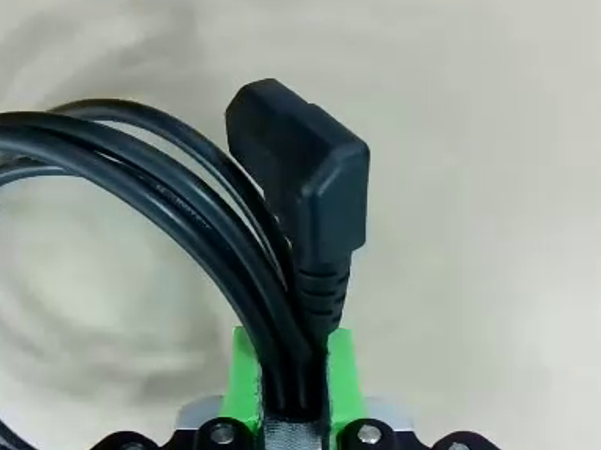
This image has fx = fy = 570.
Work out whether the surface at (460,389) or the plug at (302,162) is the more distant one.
The surface at (460,389)
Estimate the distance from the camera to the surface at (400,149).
0.187 metres
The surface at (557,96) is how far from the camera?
0.183 metres
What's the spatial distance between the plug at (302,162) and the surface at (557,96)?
0.122 metres
